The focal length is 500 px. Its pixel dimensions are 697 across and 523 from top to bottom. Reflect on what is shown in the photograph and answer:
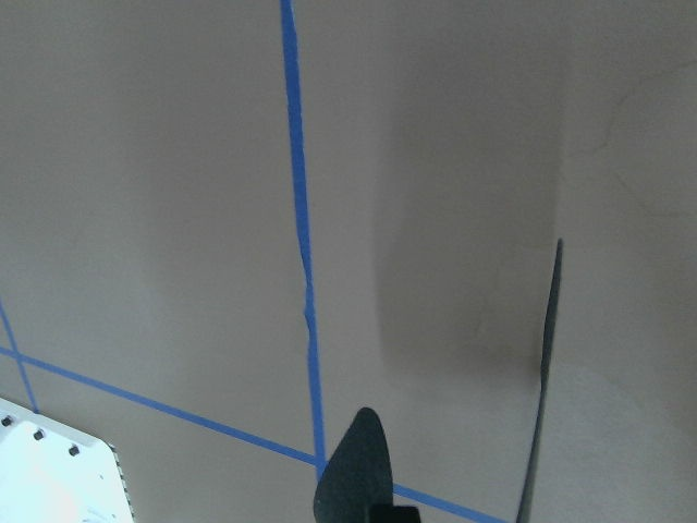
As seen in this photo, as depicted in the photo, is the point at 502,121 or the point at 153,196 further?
the point at 153,196

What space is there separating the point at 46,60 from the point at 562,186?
1.191 feet

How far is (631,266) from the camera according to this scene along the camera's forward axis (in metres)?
0.254

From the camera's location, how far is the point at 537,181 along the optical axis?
0.259 m

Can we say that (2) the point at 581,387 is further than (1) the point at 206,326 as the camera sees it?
No

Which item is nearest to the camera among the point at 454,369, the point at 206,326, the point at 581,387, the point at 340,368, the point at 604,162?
the point at 604,162

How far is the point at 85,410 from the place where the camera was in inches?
20.89

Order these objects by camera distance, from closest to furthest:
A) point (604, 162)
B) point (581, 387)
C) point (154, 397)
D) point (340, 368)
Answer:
point (604, 162) → point (581, 387) → point (340, 368) → point (154, 397)

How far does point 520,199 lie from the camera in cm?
26.6

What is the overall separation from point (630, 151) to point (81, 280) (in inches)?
16.97

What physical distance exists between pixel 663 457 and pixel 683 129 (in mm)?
185

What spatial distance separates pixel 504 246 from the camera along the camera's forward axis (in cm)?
28.0

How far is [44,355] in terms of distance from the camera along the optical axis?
522 mm

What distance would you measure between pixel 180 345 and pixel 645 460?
343mm

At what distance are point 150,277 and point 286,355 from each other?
0.429ft

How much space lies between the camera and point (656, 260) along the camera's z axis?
0.814 feet

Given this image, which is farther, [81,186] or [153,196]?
[81,186]

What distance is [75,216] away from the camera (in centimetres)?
41.6

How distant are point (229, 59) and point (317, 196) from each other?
98 mm

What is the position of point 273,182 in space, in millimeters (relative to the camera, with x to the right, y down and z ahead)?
(-48, -49, 321)

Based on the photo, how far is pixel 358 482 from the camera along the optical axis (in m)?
0.177

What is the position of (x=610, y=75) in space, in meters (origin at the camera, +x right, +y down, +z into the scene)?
(0.119, -0.084, 0.228)

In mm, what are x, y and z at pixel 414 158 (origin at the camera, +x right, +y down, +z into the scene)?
(37, -57, 281)
